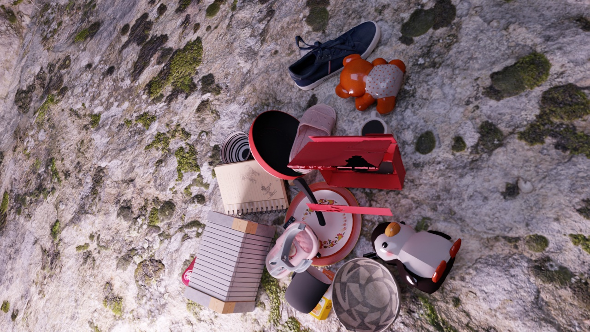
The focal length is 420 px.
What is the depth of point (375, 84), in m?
1.111
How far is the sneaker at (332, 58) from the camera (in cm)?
122.3
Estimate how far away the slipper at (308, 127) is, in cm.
115.5
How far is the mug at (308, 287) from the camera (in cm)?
106.4
